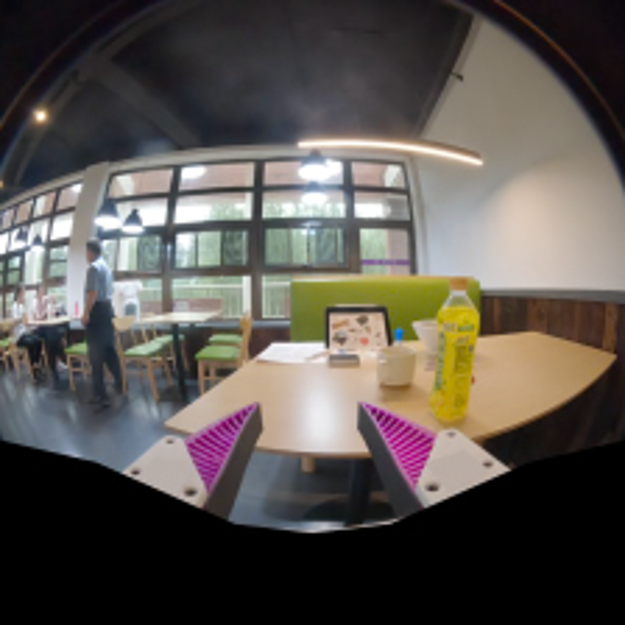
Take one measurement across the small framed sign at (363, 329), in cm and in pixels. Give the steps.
Physical span ≈ 23.6 cm
Edge pixels: (327, 329), (389, 329)
Span in pixels = 389 - 327 = 62 px
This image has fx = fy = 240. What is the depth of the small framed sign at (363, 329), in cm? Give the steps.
Distance = focal length · physical span / span in pixels = 240 · 23.6 / 62 = 91.4 cm
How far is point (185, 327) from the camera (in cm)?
294.5
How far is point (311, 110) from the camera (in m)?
2.205
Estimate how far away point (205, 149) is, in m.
2.742
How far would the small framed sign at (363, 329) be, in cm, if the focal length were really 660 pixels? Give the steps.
Distance = focal length · physical span / span in pixels = 660 · 23.6 / 62 = 251.2 cm
